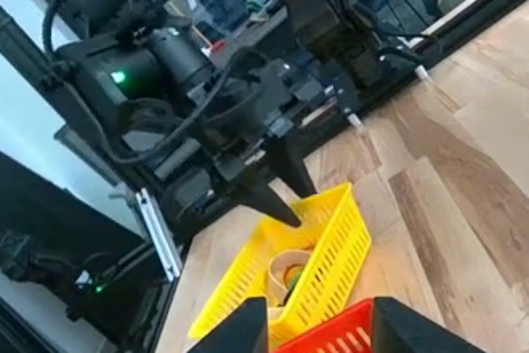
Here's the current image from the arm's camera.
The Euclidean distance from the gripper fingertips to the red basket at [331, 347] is 21cm.
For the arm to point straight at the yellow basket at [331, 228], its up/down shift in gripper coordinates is 9cm down.
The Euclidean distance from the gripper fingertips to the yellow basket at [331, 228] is 30cm.
